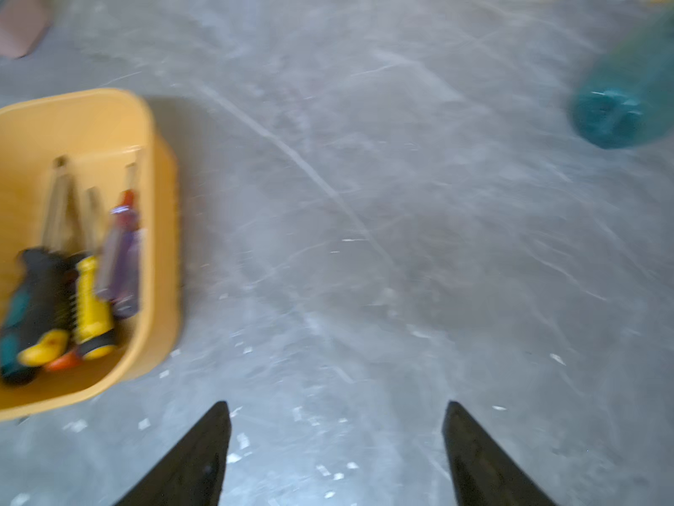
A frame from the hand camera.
Which of these is closer to the viewer: the spot at pixel x=145, y=353 or the spot at pixel x=113, y=218?
(A) the spot at pixel x=145, y=353
(B) the spot at pixel x=113, y=218
A
I need to know if the spot at pixel x=76, y=123 is closer than 10 cm to the camera.
(A) Yes
(B) No
B
Checking: how far is the spot at pixel x=130, y=431 from my camera right now?
(A) 22.9 cm
(B) 44.0 cm
A
Find the distance between the spot at pixel x=250, y=274 and the camera.
(A) 27.1 cm
(B) 16.0 cm
(C) 9.4 cm
(D) 46.0 cm
A
Camera distance of the spot at pixel x=613, y=293?
(A) 27.7 cm
(B) 42.6 cm
(C) 18.0 cm
(D) 11.7 cm
A
